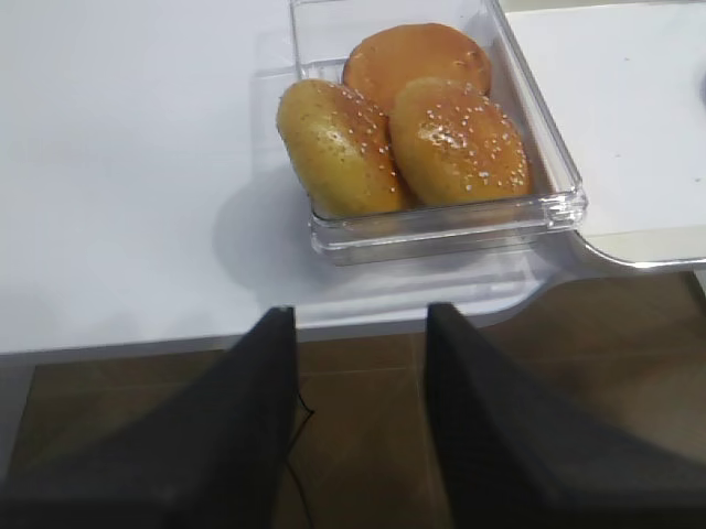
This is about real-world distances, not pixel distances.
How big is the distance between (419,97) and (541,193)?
0.075 m

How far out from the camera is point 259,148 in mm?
355

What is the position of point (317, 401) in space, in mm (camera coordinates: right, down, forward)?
(-75, 326, 1089)

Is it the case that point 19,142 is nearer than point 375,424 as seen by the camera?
Yes

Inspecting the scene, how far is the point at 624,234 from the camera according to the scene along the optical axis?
0.305m

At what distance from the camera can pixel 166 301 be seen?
291mm

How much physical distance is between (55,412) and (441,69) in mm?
1094

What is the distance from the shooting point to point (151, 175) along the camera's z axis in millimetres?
342

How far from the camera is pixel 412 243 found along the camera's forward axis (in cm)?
25.9

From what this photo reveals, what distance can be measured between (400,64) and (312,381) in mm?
885

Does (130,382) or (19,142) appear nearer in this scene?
(19,142)

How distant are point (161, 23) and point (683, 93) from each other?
1.276ft

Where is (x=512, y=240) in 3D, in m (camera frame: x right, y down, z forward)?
(0.081, 0.001, 0.277)

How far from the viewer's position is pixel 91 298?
29.4 cm

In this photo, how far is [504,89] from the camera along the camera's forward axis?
1.104 feet

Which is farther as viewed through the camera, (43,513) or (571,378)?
(571,378)

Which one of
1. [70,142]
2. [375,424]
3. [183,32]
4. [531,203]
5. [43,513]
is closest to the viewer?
[43,513]

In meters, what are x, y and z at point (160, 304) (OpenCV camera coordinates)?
(-0.104, 0.035, 0.290)

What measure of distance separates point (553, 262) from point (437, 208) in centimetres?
8.6

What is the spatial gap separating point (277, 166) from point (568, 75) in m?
0.217

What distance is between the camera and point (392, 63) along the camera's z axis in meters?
0.334

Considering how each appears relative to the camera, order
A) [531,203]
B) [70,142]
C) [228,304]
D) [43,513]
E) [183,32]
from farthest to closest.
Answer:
[183,32] > [70,142] > [228,304] > [531,203] > [43,513]

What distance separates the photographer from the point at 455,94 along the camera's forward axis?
0.272m
